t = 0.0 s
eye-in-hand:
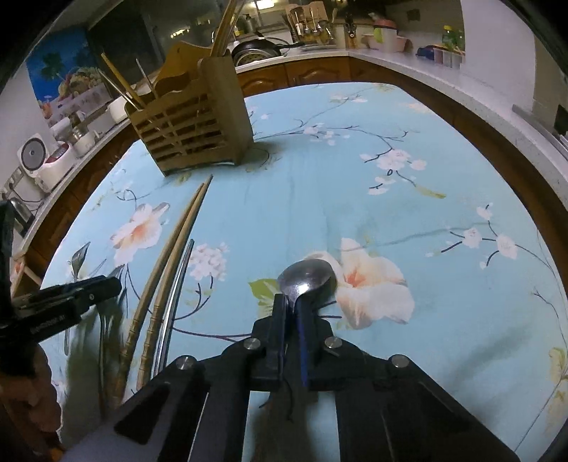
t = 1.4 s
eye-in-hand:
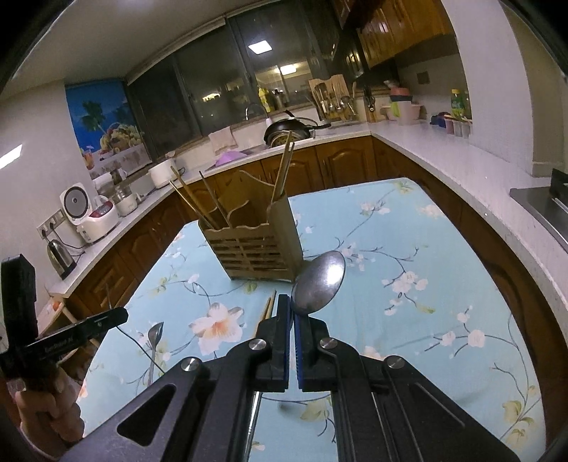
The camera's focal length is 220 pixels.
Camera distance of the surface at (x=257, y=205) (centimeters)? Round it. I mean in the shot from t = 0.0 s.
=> around 19 cm
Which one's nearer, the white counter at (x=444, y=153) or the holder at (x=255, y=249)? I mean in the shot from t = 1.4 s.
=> the holder
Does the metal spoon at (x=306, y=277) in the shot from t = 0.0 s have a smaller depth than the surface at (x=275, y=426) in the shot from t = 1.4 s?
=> yep
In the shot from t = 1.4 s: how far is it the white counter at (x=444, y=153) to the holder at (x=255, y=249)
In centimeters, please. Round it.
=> around 66 cm
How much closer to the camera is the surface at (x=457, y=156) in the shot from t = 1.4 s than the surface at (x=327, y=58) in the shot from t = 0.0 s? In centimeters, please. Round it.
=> 35 cm
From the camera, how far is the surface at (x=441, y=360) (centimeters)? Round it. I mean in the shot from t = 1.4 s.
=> around 18 cm
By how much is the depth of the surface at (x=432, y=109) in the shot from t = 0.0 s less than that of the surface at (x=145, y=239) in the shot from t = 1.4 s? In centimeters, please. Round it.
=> 80 cm
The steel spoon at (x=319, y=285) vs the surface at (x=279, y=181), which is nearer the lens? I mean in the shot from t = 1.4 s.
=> the steel spoon at (x=319, y=285)
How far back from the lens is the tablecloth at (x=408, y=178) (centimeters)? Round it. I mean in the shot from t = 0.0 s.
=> around 17 cm
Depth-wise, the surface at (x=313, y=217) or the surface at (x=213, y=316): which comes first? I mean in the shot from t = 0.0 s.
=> the surface at (x=213, y=316)
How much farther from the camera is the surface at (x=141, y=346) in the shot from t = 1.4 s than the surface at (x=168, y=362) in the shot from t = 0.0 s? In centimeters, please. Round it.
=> 20 cm
